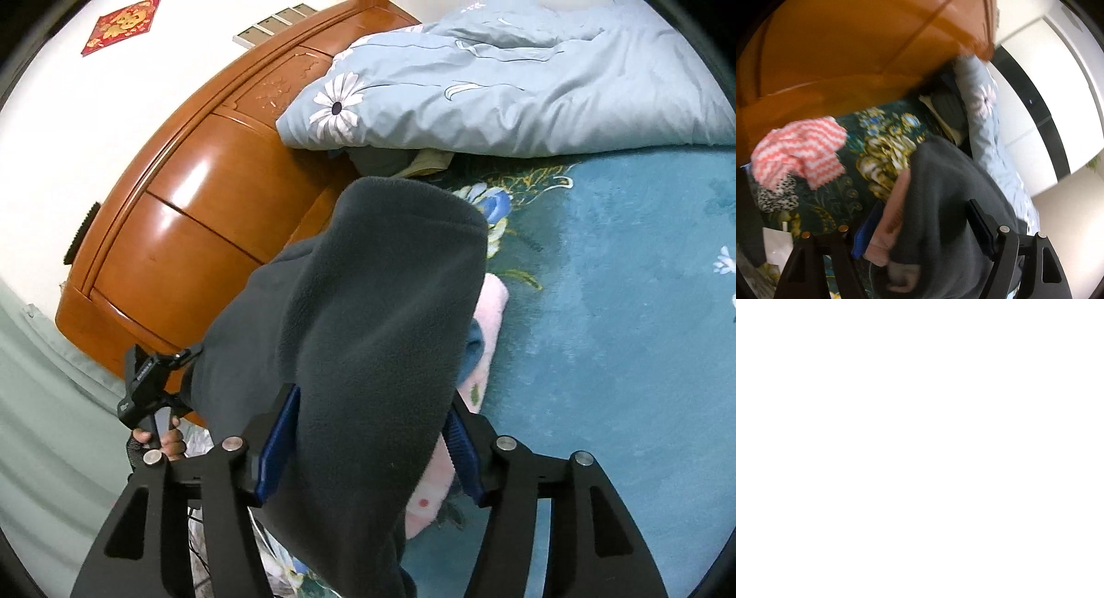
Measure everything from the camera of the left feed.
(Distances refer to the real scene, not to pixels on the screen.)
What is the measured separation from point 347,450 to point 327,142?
1.752 ft

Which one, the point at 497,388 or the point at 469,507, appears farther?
the point at 497,388

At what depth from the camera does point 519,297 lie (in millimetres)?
237

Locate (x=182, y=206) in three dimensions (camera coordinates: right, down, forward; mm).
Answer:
(-406, -233, 492)

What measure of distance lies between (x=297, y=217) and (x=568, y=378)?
595mm

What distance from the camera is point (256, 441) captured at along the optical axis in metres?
0.08

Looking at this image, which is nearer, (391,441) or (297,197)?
(391,441)

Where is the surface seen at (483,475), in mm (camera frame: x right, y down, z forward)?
(32, 45, 64)

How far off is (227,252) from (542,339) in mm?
581

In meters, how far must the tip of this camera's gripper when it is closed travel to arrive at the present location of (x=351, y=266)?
0.06

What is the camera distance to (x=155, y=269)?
48.0cm

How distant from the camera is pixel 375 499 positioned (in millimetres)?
90

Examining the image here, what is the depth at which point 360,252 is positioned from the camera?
0.13 metres

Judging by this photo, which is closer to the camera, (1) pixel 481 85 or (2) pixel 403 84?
(1) pixel 481 85

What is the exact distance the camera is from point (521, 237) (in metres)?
0.27

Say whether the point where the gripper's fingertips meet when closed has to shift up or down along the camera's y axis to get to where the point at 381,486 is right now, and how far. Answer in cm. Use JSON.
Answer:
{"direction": "down", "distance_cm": 2.9}

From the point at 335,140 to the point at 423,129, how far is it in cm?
17.8

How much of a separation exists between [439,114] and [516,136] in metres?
0.12

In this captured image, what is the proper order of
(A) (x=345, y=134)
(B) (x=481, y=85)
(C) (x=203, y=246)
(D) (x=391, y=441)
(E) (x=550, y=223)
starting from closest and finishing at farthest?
(D) (x=391, y=441), (E) (x=550, y=223), (B) (x=481, y=85), (A) (x=345, y=134), (C) (x=203, y=246)

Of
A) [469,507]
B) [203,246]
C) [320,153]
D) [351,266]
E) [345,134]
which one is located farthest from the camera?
[320,153]

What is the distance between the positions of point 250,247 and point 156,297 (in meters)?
0.24

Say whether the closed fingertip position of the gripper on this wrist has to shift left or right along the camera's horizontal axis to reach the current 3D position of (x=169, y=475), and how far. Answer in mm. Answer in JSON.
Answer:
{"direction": "left", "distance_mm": 60}

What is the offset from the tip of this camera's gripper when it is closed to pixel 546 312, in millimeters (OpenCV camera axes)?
(153, -37, 78)

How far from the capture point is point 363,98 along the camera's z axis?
37.8 cm

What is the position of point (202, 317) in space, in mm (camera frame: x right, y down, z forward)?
(-348, 10, 526)

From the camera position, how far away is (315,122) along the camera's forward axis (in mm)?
438

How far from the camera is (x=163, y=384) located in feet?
0.94
